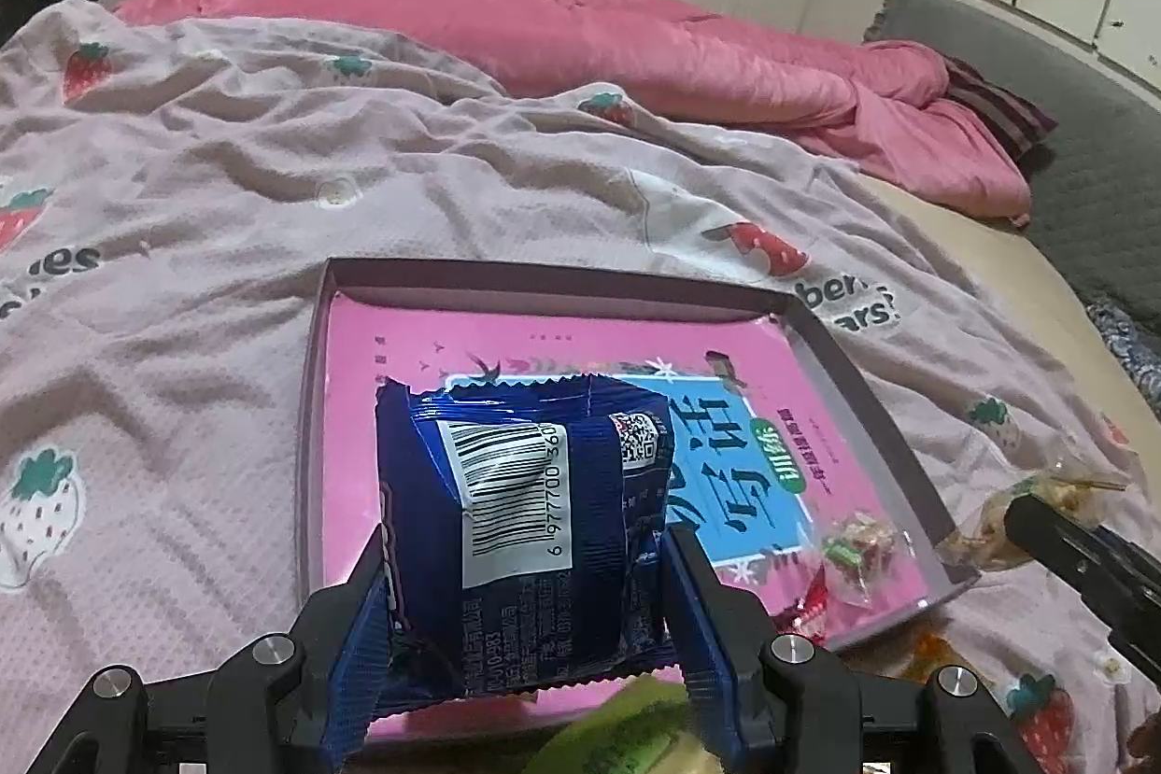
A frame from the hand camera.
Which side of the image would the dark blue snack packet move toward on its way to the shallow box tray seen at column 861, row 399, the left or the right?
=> right
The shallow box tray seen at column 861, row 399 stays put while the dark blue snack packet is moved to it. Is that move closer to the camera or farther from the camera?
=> farther
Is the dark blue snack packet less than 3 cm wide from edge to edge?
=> no
